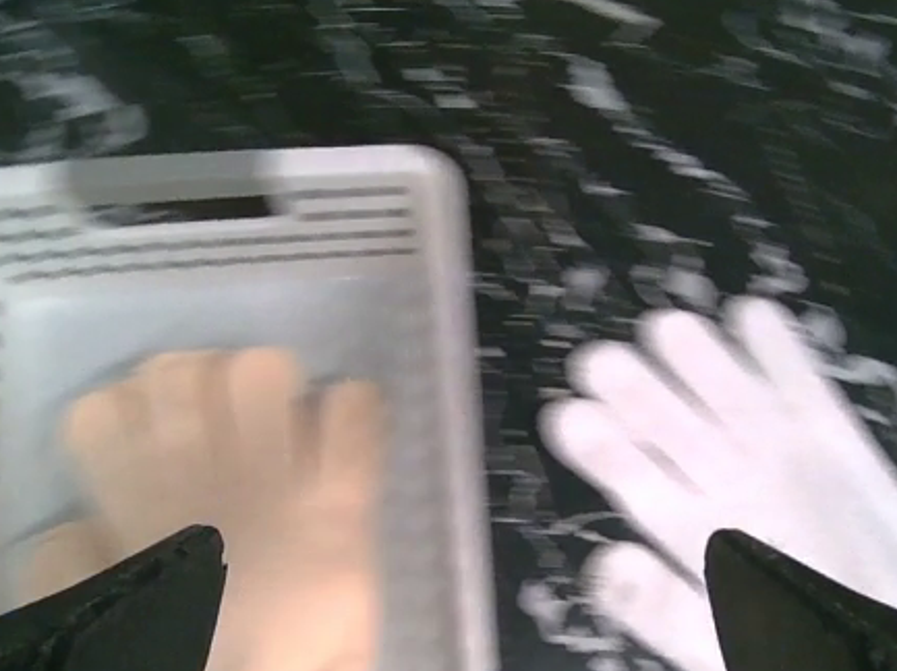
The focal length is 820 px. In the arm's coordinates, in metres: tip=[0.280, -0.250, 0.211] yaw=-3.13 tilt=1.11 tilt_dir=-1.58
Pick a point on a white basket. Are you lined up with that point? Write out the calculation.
White basket: at (15, 286)
Spot straight below the gripper: (456, 589)
Offset right in the picture ~ -0.192 m
Offset up in the picture ~ 0.133 m
Picture right, in the arm's axes = (cos(yaw), sin(yaw)) = (cos(-3.13), sin(-3.13)) = (-1.000, -0.012)
Picture up, in the arm's axes = (-sin(yaw), cos(yaw)) = (0.012, -1.000)
Move = offset right * picture right + offset up * picture up = -0.192 * (-1.000, -0.012) + 0.133 * (0.012, -1.000) = (0.194, -0.131) m
Goal = tip + move = (0.280, -0.250) + (0.194, -0.131) = (0.474, -0.381) m
Distance to move = sqrt(0.194**2 + (-0.131)**2) = 0.234 m
Lined up (within 0.02 m)? 0.234 >= 0.02, so no
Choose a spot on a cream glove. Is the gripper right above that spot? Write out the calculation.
Cream glove: at (214, 438)
Spot straight below the gripper: (456, 589)
Offset right in the picture ~ -0.095 m
Offset up in the picture ~ 0.062 m
Picture right, in the arm's axes = (cos(yaw), sin(yaw)) = (cos(-3.13), sin(-3.13)) = (-1.000, -0.012)
Picture up, in the arm's axes = (-sin(yaw), cos(yaw)) = (0.012, -1.000)
Move = offset right * picture right + offset up * picture up = -0.095 * (-1.000, -0.012) + 0.062 * (0.012, -1.000) = (0.096, -0.061) m
Goal = tip + move = (0.280, -0.250) + (0.096, -0.061) = (0.376, -0.311) m
Distance to move = sqrt(0.096**2 + (-0.061)**2) = 0.114 m
Lined up (within 0.02 m)? 0.114 >= 0.02, so no
